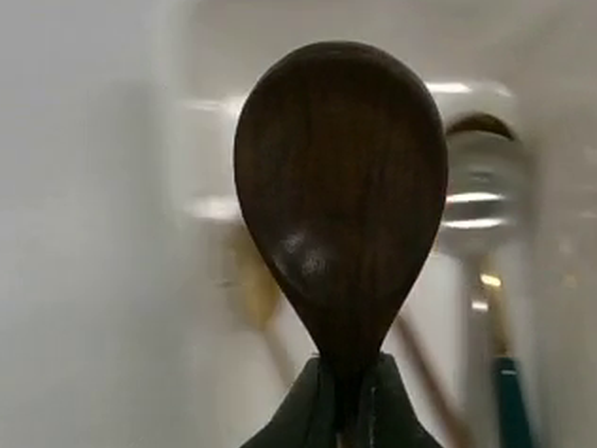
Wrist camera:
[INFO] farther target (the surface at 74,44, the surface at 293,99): the surface at 74,44
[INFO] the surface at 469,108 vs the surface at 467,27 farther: the surface at 469,108
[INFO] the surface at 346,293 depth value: 13 centimeters
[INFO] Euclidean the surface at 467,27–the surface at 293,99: 15 centimeters
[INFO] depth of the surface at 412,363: 31 centimeters
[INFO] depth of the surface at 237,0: 23 centimeters
